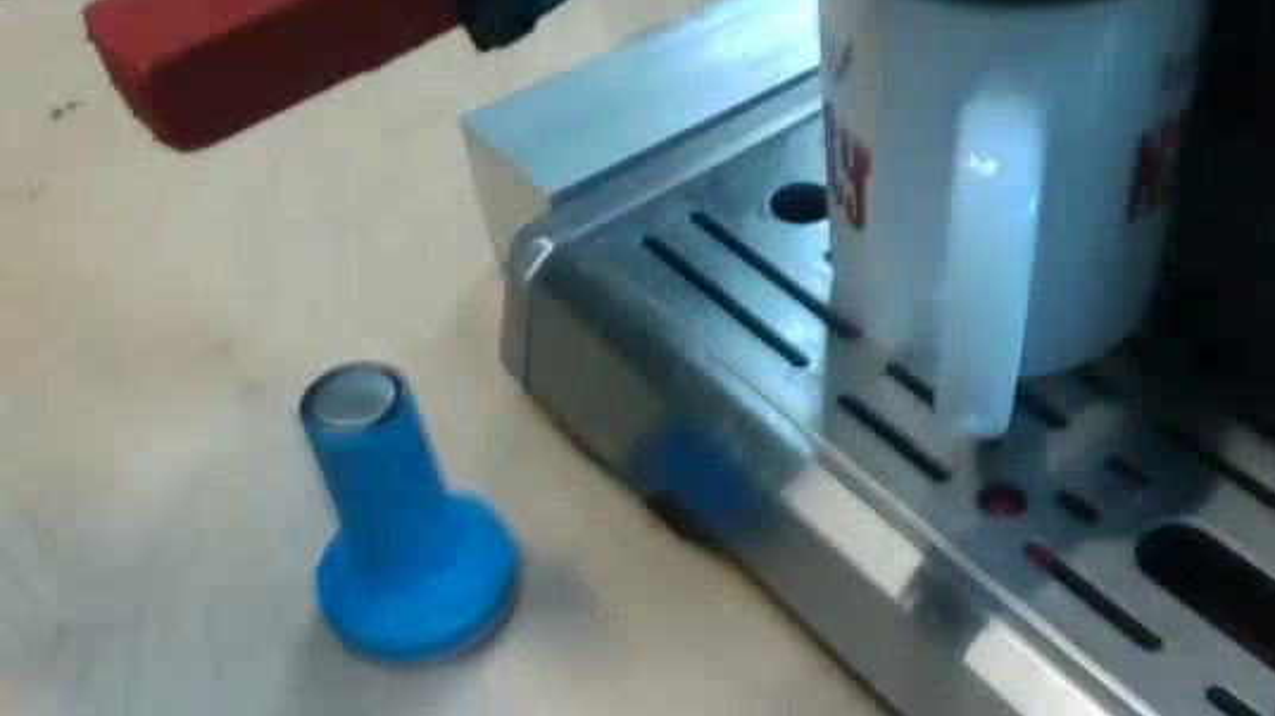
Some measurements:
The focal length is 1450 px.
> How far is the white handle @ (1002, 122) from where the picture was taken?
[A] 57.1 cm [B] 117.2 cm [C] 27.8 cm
C
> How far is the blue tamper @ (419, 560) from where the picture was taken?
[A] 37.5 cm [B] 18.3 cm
A
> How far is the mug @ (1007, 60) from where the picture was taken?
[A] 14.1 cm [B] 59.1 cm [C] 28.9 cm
C
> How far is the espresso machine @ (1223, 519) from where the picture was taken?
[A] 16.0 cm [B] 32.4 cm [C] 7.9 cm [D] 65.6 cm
B
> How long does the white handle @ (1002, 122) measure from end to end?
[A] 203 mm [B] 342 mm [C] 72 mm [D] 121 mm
C
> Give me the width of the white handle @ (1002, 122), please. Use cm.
1.7 cm
